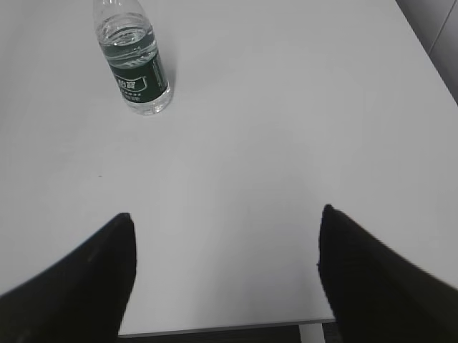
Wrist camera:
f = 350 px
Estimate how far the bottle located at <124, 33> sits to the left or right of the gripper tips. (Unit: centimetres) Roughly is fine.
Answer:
Left 10 centimetres
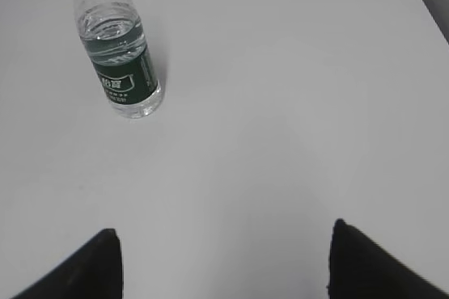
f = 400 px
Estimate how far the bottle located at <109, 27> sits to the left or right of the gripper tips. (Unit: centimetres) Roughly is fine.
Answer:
Left 10 centimetres
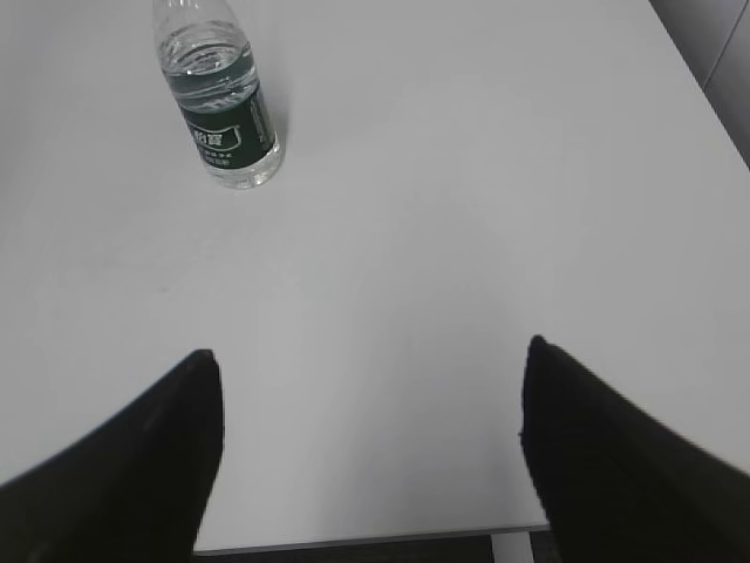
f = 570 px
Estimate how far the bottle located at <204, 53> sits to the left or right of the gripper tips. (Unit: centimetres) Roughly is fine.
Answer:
Left 10 centimetres
